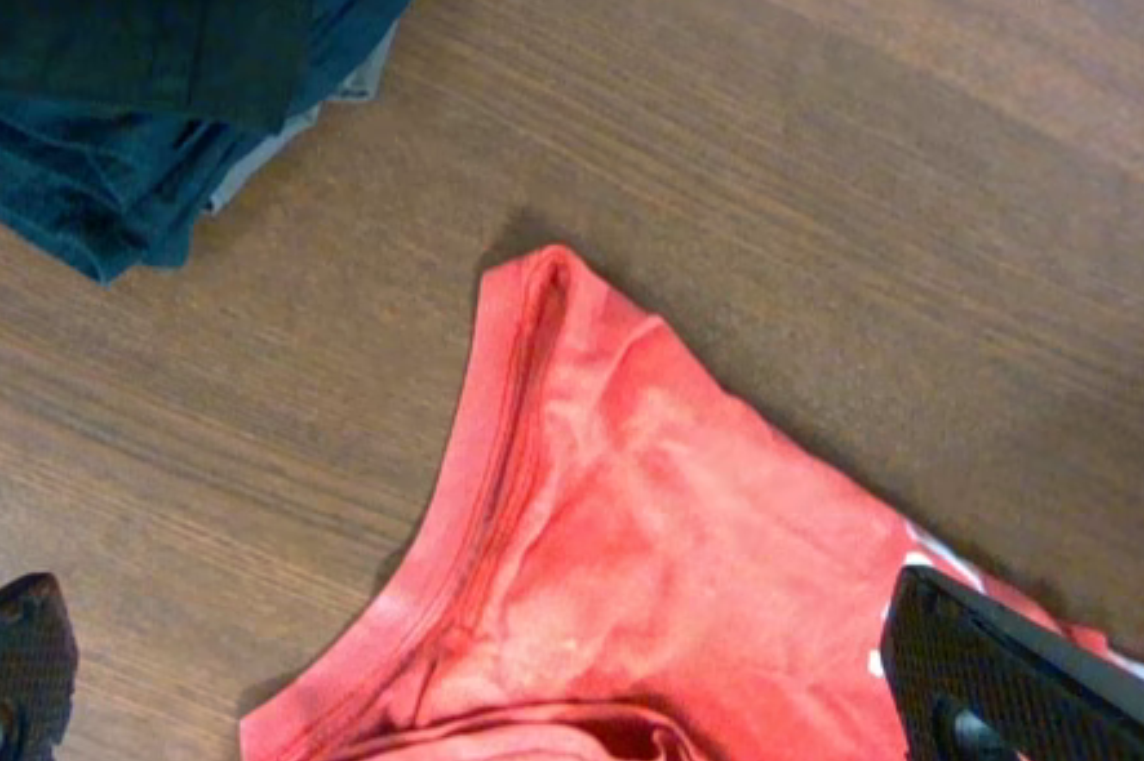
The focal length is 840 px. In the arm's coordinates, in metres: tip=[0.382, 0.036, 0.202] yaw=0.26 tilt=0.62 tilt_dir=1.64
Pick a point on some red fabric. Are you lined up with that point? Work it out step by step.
Red fabric: pixel (623, 622)
Going straight down, the gripper lands at: (399, 501)
Gap right in the picture: about 0.080 m
Gap up in the picture: about -0.043 m
Picture right, in the arm's axes = (cos(yaw), sin(yaw)) = (cos(0.26), sin(0.26)) = (0.966, 0.257)
Picture up, in the arm's axes = (-sin(yaw), cos(yaw)) = (-0.257, 0.966)
Move = gap right * picture right + gap up * picture up = 0.080 * (0.966, 0.257) + (-0.043) * (-0.257, 0.966) = (0.088, -0.021) m
Target = tip + move = (0.382, 0.036) + (0.088, -0.021) = (0.470, 0.015) m
Length of the move = sqrt(0.088^2 + (-0.021)^2) = 0.090 m
Lined up (within 0.02 m)? 0.090 >= 0.02, so no
